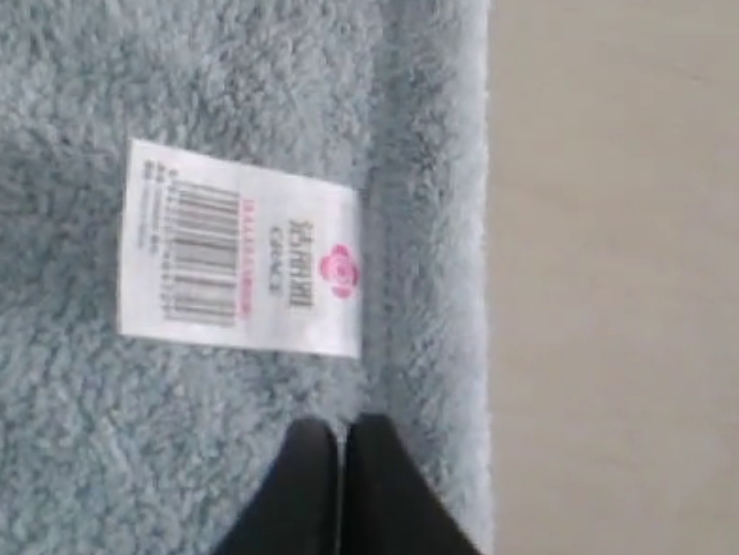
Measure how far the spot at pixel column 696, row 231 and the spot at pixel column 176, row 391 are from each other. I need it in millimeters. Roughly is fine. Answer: They're about 100 mm apart.
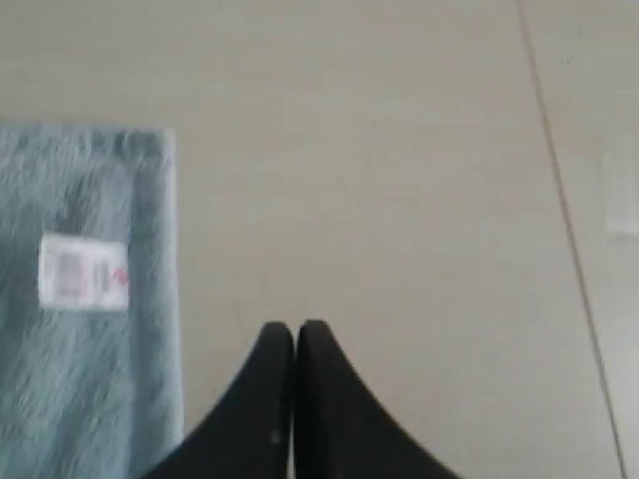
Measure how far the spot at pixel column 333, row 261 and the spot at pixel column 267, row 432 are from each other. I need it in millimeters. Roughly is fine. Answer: They're about 250 mm apart.
